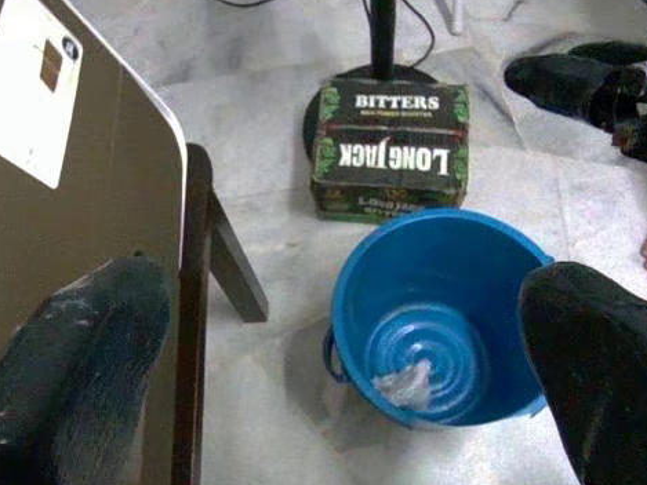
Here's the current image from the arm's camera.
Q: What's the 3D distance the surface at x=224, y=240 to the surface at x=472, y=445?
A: 463 millimeters
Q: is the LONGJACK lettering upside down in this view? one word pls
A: No
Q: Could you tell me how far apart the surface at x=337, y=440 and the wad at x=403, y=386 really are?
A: 125 millimeters
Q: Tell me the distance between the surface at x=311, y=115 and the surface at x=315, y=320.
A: 381 millimeters
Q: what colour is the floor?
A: The floor is a whitish grey.
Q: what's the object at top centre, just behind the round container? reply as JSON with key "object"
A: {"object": "cardboard box"}
